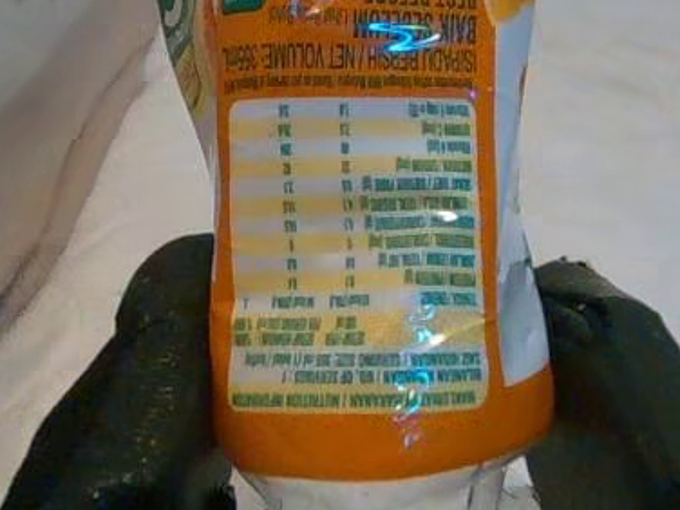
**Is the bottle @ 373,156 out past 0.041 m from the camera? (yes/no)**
Yes.

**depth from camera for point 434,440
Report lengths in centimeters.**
6.8 cm.

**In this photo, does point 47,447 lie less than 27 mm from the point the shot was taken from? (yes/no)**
No.

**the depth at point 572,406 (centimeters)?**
7.6 cm.

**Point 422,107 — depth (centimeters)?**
7.2 cm.

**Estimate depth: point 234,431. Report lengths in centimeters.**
7.1 cm.

